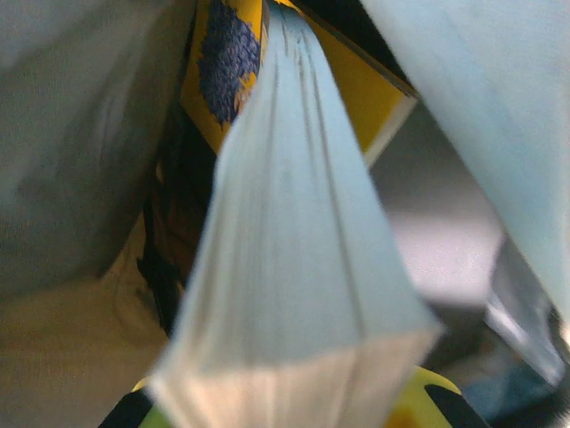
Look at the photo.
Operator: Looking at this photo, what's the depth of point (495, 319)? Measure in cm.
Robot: Approximately 17.6 centimetres.
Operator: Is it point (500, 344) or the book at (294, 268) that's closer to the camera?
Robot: Pretty sure it's the book at (294, 268).
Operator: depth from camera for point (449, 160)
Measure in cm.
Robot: Its depth is about 16.7 centimetres.
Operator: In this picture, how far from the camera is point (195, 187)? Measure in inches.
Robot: The depth is 14.1 inches.
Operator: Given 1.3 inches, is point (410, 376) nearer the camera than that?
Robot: No
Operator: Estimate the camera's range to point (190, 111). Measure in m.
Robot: Around 0.332 metres.
